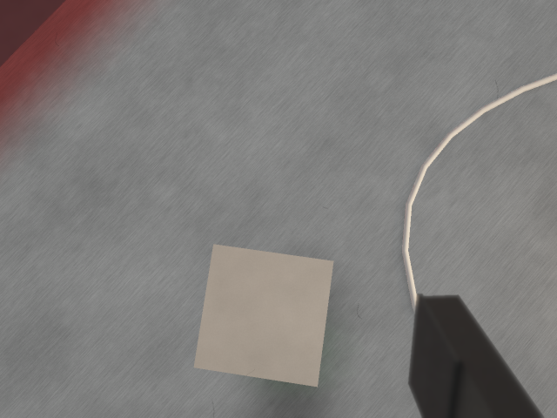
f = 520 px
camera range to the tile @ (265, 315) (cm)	34.7
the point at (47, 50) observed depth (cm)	38.4
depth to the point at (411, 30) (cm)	37.4
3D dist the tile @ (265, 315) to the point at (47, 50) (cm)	25.1
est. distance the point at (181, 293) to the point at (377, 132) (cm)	17.6
